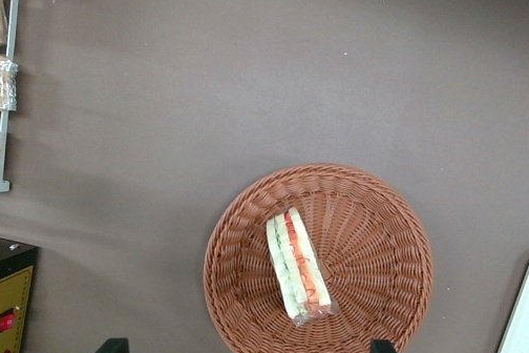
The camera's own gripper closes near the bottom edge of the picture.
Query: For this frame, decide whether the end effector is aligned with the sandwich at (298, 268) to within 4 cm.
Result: No.
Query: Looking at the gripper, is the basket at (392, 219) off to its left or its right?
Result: Right.
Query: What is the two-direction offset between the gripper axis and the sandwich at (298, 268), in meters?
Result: Right 0.03 m / down 0.06 m.
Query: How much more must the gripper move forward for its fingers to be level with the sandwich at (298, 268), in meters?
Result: About 0.30 m.
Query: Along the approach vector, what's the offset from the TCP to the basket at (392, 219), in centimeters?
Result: About 37 cm.
